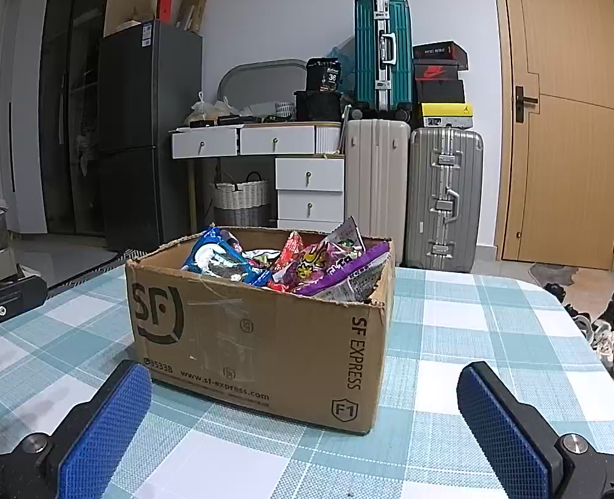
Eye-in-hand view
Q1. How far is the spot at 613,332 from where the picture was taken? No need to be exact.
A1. Somewhere near 102 centimetres.

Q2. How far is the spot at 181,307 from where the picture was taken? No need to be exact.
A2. Somewhere near 24 centimetres.

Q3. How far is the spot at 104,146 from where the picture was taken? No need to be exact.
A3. Somewhere near 212 centimetres.

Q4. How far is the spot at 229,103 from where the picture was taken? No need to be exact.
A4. Somewhere near 222 centimetres.

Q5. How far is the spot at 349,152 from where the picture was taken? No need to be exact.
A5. Somewhere near 171 centimetres.

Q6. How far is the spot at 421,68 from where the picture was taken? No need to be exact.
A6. Somewhere near 167 centimetres.

